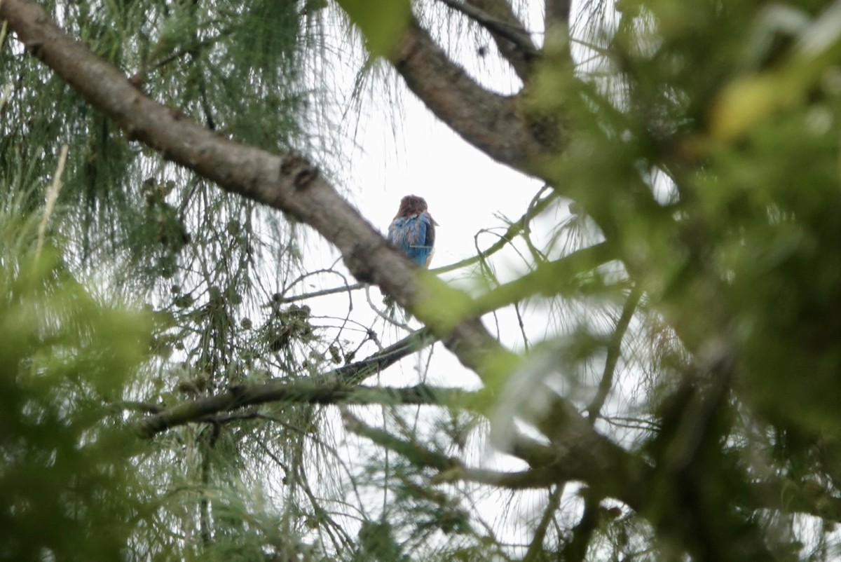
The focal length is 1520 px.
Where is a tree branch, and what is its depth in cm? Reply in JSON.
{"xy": [310, 390], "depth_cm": 342.1}
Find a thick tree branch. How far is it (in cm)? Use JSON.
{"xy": [469, 104], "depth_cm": 323.5}
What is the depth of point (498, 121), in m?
3.181
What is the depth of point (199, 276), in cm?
440.1
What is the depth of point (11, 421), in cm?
230.1
